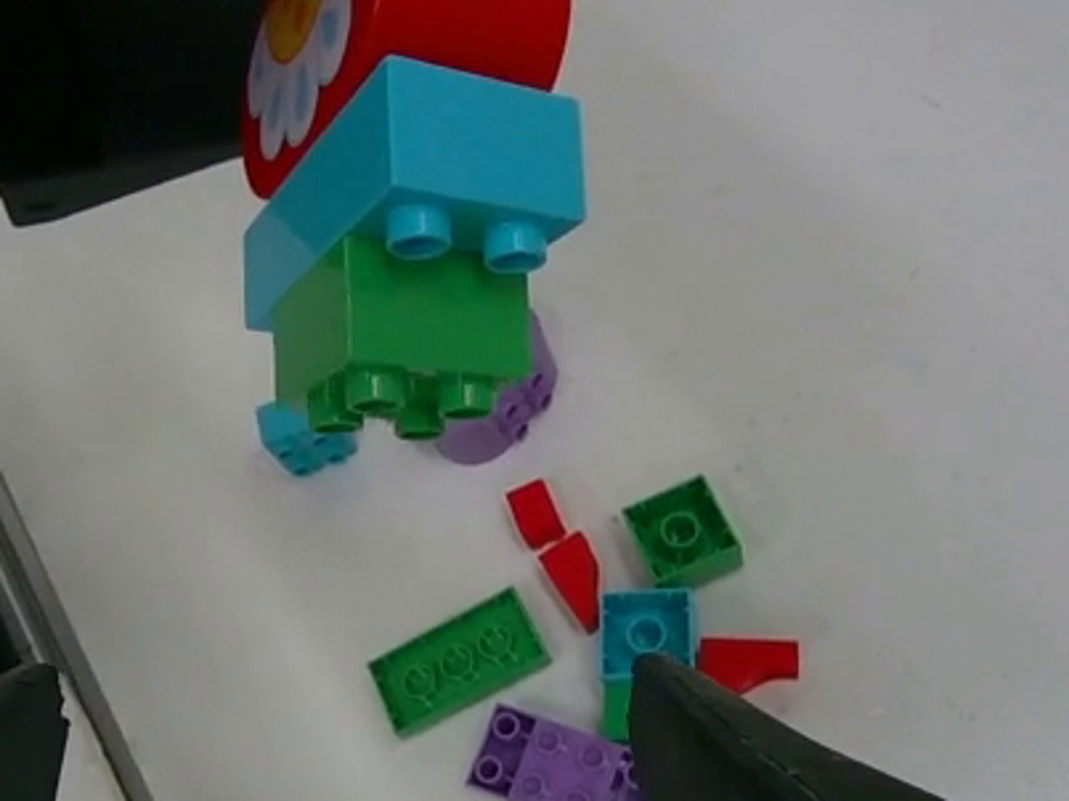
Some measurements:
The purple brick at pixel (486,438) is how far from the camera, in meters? 0.417 meters
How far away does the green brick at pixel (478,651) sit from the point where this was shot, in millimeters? 393 millimeters
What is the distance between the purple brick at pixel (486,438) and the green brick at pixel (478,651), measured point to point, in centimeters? 8.5 centimeters
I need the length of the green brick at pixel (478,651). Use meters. 0.062 meters
